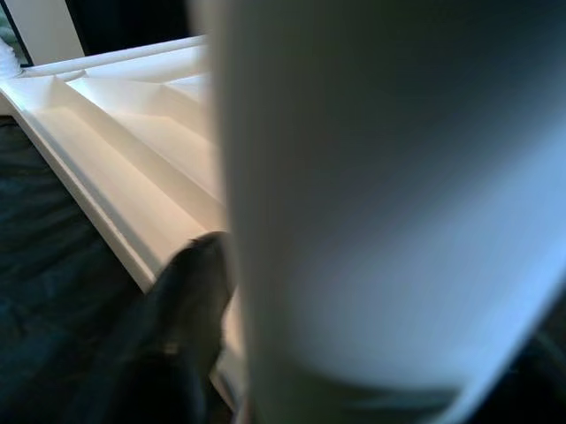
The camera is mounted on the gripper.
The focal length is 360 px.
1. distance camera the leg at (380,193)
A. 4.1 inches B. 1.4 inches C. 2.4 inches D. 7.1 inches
C. 2.4 inches
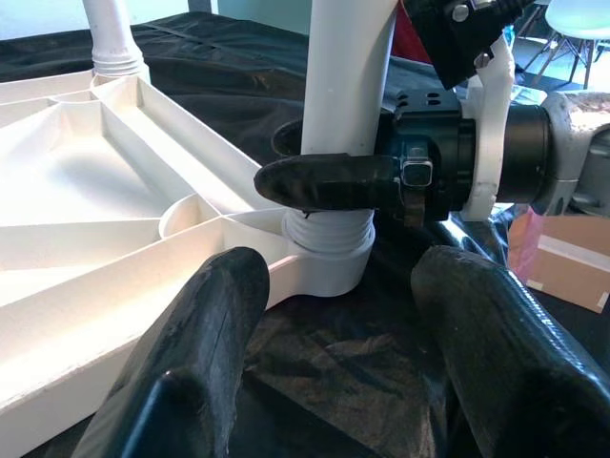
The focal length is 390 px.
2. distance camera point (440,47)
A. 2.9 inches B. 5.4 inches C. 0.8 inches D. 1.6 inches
B. 5.4 inches
